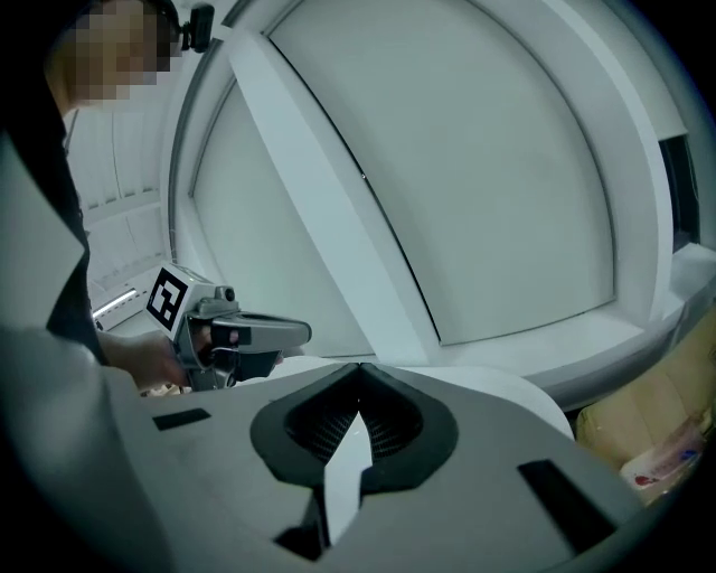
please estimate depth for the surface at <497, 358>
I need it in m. 0.508 metres
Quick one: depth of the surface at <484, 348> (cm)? 58.2 centimetres
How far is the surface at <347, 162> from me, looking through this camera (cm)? 52.4 centimetres
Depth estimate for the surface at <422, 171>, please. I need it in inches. 18.7 inches
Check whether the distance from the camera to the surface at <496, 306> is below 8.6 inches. No
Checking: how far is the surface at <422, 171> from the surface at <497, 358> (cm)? 73.6 centimetres
